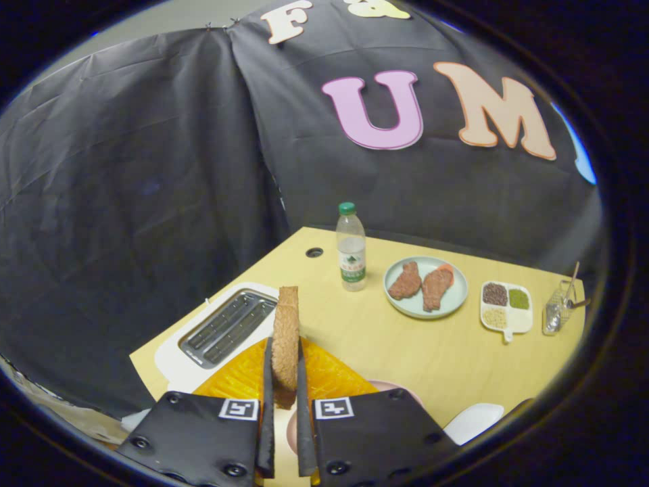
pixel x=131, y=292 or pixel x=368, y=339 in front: pixel x=368, y=339
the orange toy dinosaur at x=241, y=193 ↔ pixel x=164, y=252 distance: no orange toy dinosaur visible
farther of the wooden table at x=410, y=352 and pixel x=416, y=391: the wooden table at x=410, y=352
